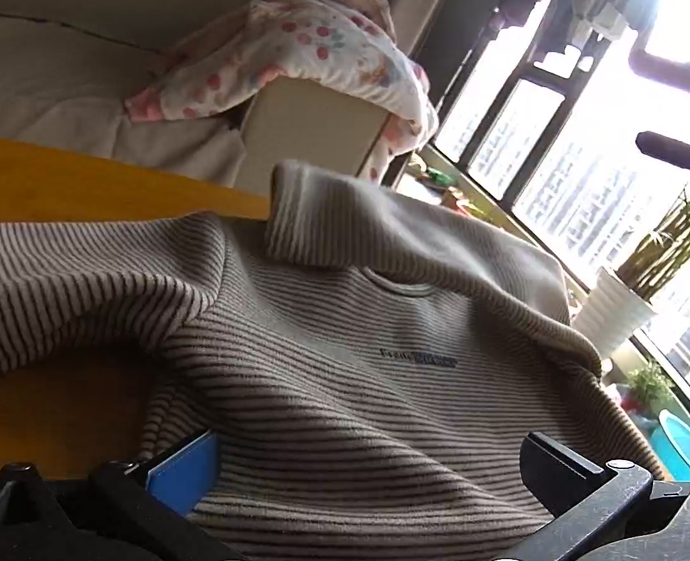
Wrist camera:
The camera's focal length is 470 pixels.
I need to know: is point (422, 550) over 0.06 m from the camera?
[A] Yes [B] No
[A] Yes

